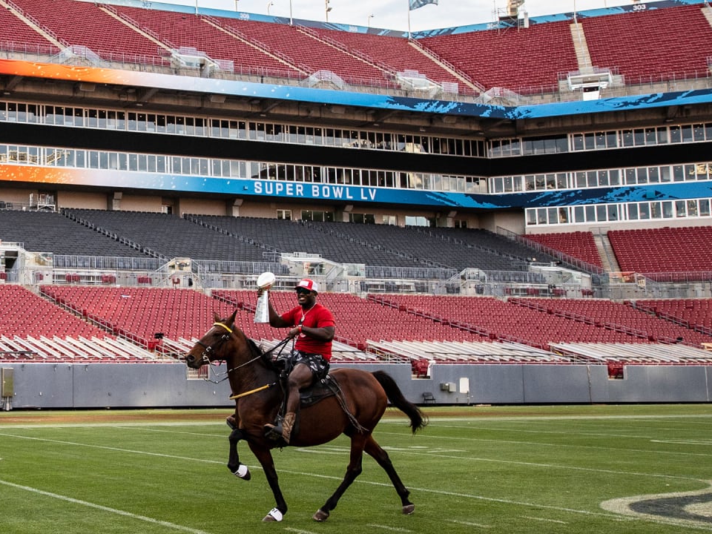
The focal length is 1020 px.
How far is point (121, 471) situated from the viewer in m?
15.0

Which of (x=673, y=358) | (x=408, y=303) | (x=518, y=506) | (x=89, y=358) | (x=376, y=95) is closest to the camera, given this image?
(x=518, y=506)

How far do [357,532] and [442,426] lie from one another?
15869 millimetres

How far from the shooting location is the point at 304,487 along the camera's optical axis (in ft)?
44.5

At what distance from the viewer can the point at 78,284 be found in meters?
49.5

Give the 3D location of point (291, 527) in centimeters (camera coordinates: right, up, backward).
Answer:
(-65, -262, -1033)

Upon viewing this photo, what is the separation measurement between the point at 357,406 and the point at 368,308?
1605 inches

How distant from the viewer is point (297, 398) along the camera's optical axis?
437 inches

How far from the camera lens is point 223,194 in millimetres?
66699

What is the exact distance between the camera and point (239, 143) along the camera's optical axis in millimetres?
67486

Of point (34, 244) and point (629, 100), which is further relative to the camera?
point (629, 100)

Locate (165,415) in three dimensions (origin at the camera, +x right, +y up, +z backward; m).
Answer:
(-5.88, -4.60, -31.89)

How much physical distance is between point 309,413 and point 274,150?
191 feet

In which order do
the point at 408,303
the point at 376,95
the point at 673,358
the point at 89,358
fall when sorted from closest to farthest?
the point at 89,358 → the point at 673,358 → the point at 408,303 → the point at 376,95

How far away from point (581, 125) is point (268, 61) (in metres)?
22.8

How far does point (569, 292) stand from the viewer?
205 ft

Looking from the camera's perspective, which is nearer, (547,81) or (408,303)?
(408,303)

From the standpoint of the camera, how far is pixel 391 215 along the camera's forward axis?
7564cm

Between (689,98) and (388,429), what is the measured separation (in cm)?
5072

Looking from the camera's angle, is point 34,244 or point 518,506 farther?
point 34,244

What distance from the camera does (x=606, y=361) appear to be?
148 ft

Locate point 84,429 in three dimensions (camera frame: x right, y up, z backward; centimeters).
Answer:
(-645, -385, -2451)

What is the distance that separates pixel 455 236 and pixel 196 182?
19.1m
